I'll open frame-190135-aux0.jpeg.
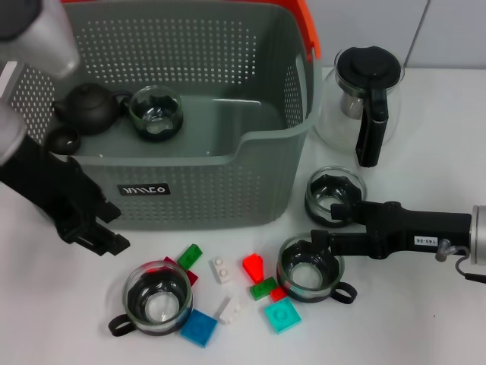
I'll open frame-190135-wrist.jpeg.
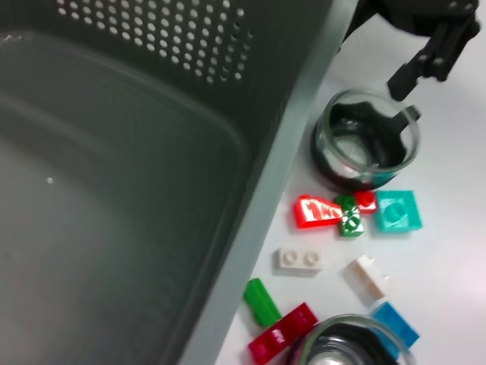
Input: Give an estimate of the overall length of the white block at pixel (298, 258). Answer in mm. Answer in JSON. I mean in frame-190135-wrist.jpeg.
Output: {"estimate_mm": 31}
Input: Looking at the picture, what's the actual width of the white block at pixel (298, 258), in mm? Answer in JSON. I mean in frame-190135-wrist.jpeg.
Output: {"estimate_mm": 15}
